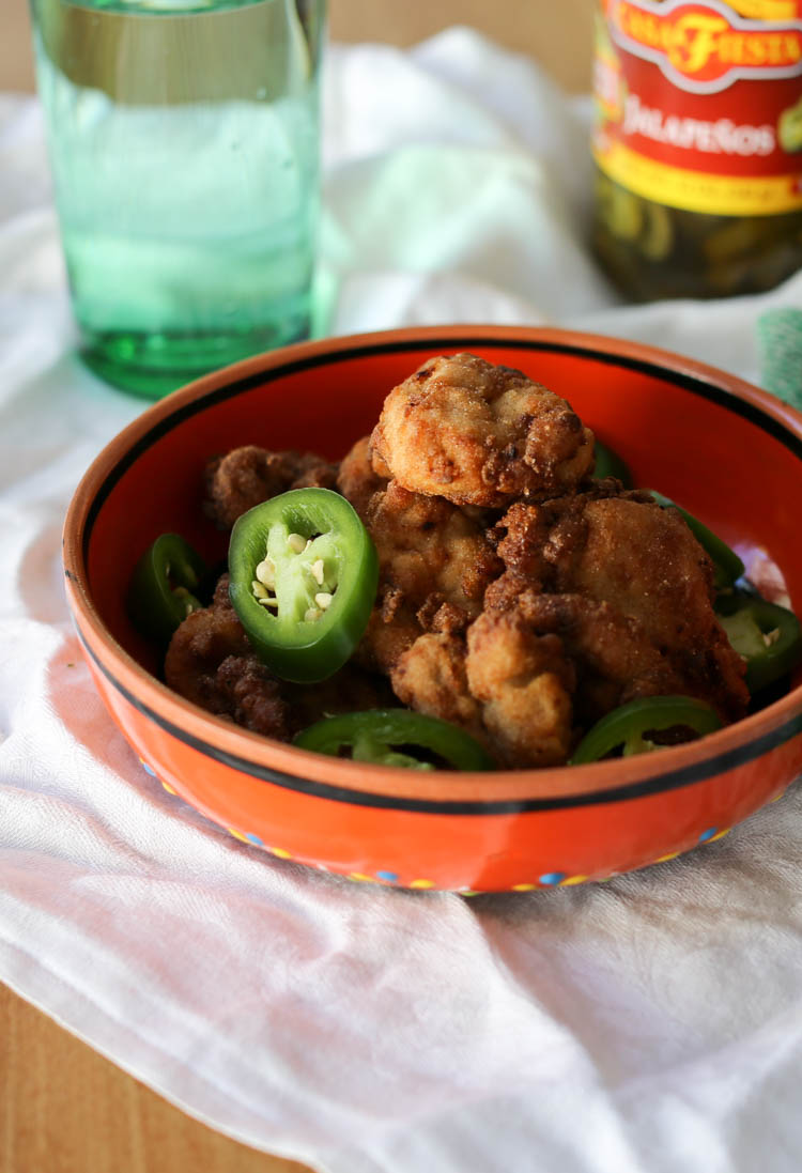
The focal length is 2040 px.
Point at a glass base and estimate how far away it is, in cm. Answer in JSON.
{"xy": [176, 355], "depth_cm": 54.9}
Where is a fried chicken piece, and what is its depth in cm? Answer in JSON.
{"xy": [627, 581], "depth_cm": 38.1}
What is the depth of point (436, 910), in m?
0.37
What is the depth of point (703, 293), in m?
0.57
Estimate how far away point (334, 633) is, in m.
0.38
